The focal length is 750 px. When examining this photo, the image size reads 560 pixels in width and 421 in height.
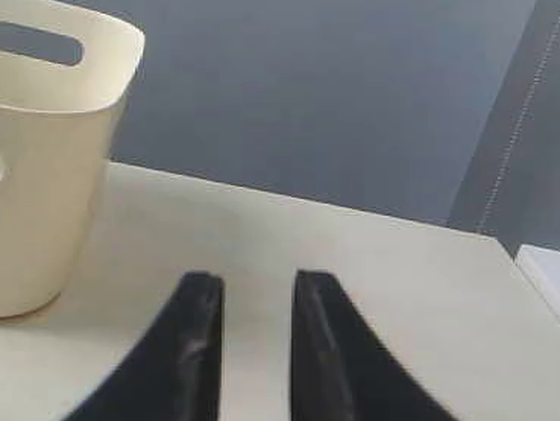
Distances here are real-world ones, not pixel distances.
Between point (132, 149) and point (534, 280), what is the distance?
1.831ft

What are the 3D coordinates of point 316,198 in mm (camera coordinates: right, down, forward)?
(53, -18, 1088)

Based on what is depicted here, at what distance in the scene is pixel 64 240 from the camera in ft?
1.50

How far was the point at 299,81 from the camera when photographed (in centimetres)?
99.3

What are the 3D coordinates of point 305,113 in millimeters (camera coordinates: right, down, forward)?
(36, -133, 1017)

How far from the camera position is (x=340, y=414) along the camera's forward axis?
8.1 centimetres

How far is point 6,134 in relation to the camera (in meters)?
0.39

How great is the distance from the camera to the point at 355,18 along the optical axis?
3.143ft

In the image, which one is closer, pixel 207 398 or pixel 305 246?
pixel 207 398

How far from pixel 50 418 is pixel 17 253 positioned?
0.309ft

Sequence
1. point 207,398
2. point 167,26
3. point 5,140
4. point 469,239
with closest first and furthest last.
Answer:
point 207,398
point 5,140
point 469,239
point 167,26

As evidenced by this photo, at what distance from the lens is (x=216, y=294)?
108mm

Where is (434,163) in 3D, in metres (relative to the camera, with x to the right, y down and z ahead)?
(0.222, -0.068, 1.079)

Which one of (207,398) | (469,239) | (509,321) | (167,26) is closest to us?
(207,398)

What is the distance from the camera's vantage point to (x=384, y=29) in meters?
0.97

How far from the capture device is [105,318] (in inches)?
19.41

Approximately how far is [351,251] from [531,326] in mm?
156

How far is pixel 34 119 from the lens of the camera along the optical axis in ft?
1.28

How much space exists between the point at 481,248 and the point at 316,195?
37.9 cm

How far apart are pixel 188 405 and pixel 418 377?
1.527ft

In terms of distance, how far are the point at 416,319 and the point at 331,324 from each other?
50.6 cm
